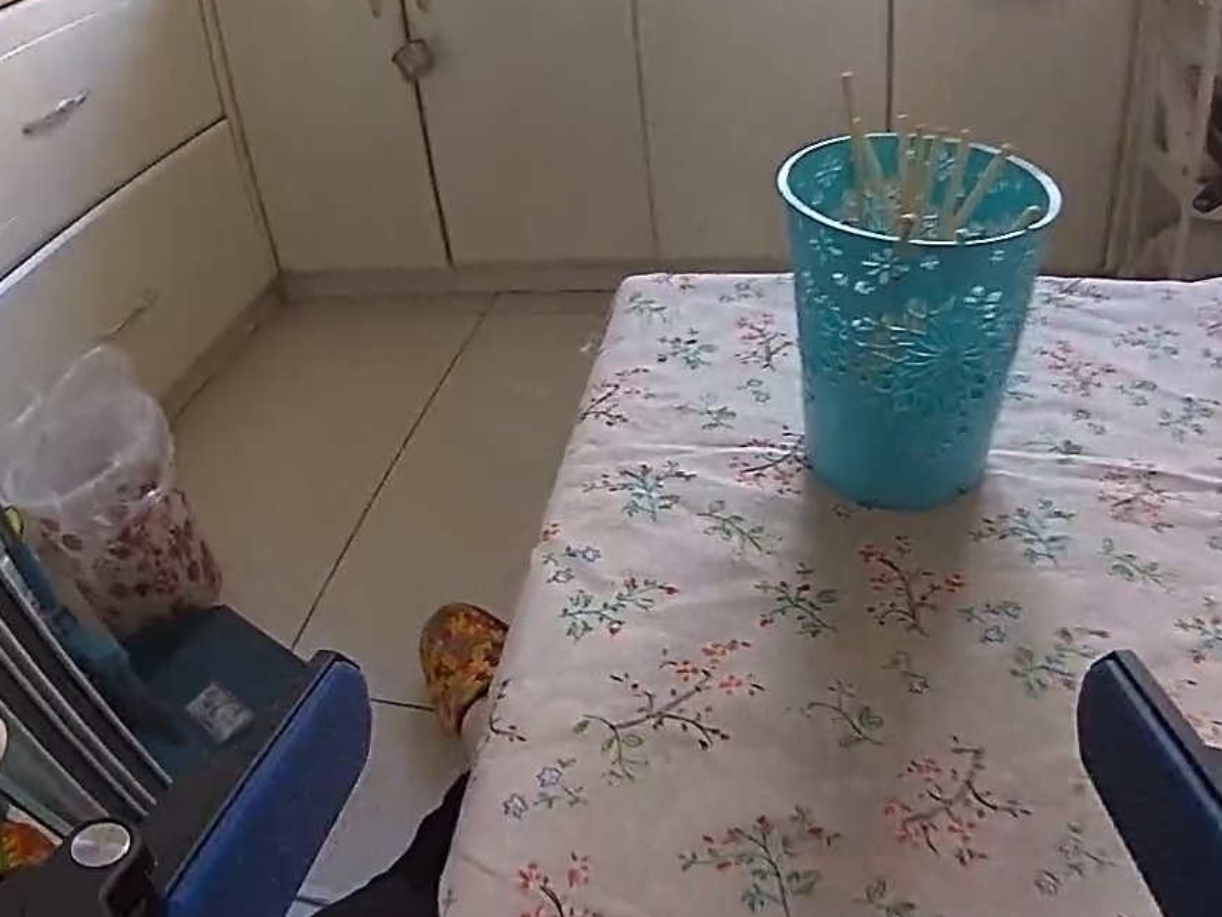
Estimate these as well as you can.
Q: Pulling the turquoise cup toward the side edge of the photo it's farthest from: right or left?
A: left
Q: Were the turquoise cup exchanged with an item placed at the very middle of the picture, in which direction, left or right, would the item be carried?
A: right
